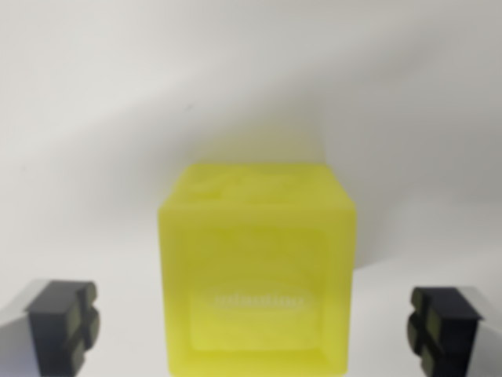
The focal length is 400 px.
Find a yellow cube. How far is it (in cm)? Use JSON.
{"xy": [259, 236], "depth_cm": 10.9}
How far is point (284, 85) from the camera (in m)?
0.148
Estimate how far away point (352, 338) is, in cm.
18.0
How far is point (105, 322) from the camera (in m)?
0.178
